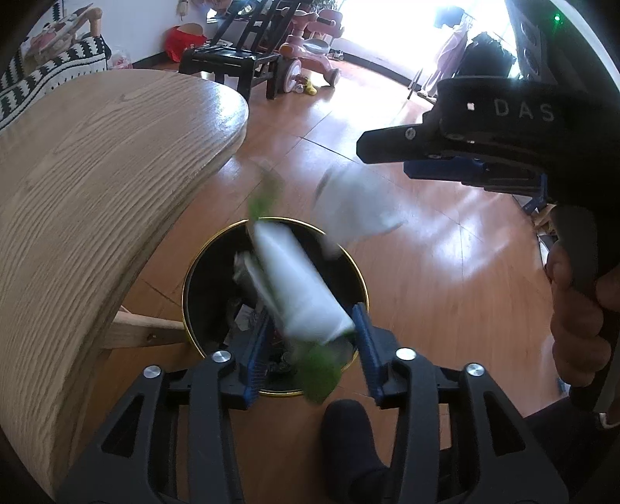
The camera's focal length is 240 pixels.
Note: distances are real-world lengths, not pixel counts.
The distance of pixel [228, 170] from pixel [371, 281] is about 0.576 metres.
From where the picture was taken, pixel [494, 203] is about 1.250 metres away.
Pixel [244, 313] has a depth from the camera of 0.477 metres.
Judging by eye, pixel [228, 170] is 0.732 metres from the camera.
